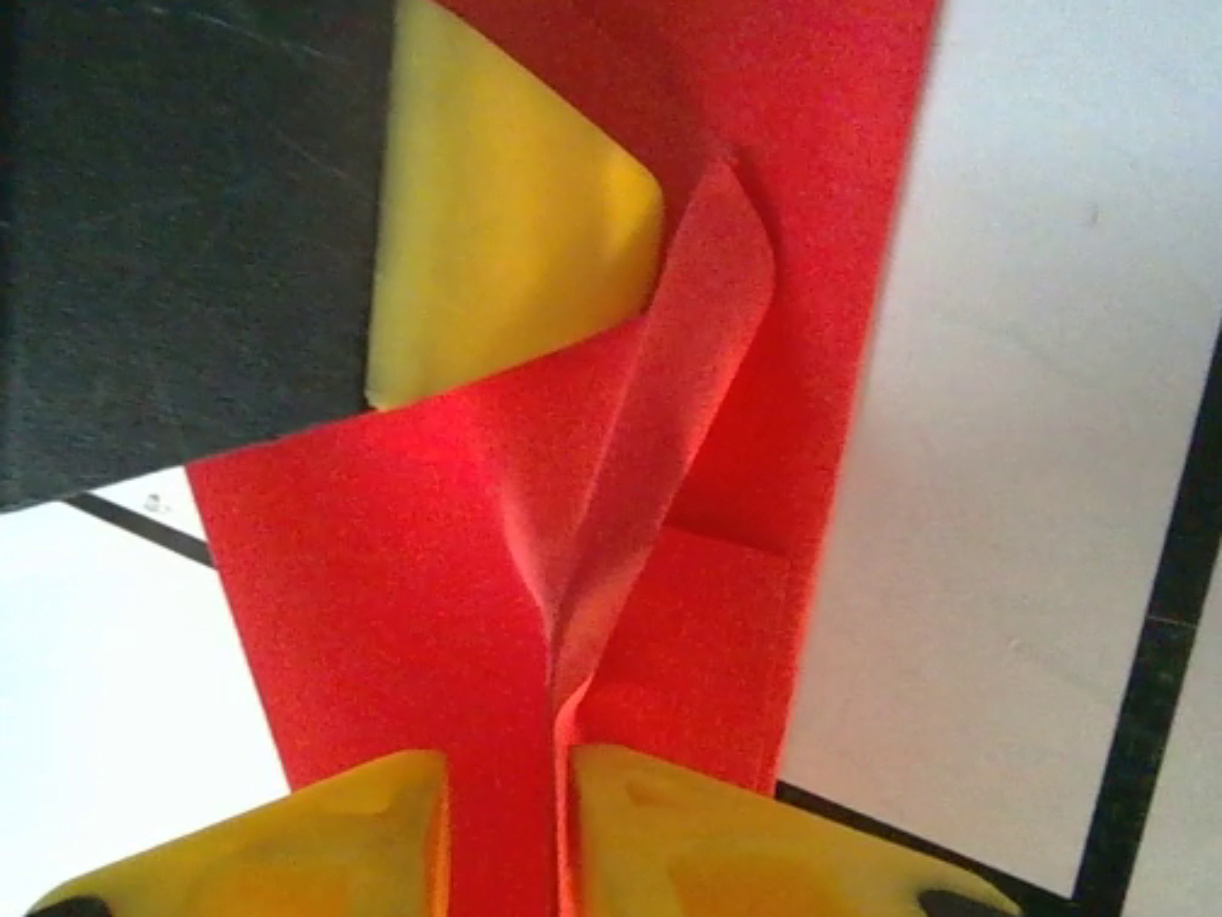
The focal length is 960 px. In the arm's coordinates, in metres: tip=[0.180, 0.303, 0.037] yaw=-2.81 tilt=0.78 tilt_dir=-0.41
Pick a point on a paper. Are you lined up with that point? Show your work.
Paper: pixel (801, 71)
Where the gripper would land, going straight down: (632, 737)
Error right in the picture ≈ 0.022 m
Error up in the picture ≈ 0.074 m
Picture right, in the arm's axes = (cos(yaw), sin(yaw)) = (cos(-2.81), sin(-2.81)) = (-0.946, -0.326)
Picture up, in the arm's axes = (-sin(yaw), cos(yaw)) = (0.326, -0.946)
Move = error right · picture right + error up · picture up = 0.022 · (-0.946, -0.326) + 0.074 · (0.326, -0.946) = (0.003, -0.077) m
New position = tip + move = (0.180, 0.303) + (0.003, -0.077) = (0.183, 0.226) m
Length of the move = √(0.003² + (-0.077)²) = 0.077 m
Lined up (within 0.02 m)? 0.077 ≥ 0.02, so no
